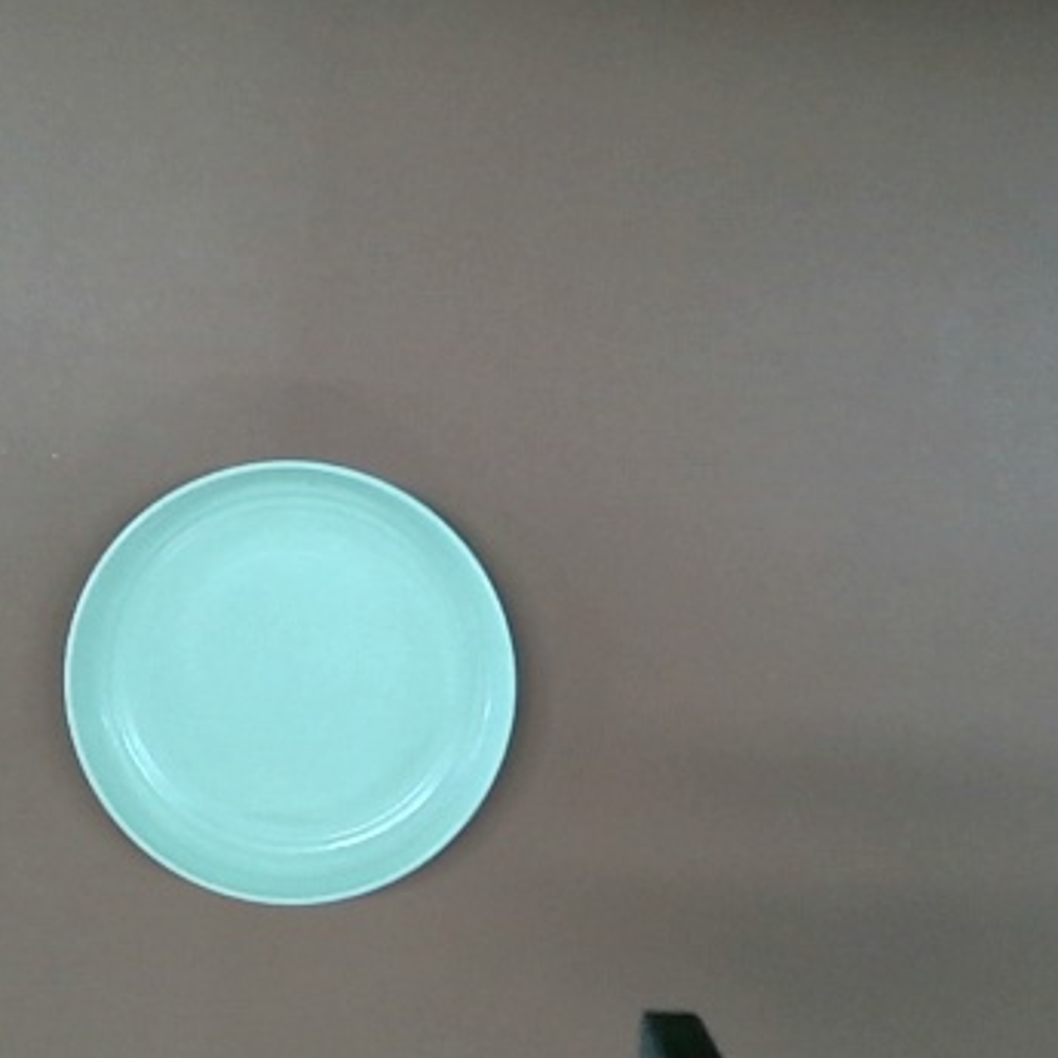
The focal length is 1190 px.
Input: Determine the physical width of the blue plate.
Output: Approx. 198 mm.
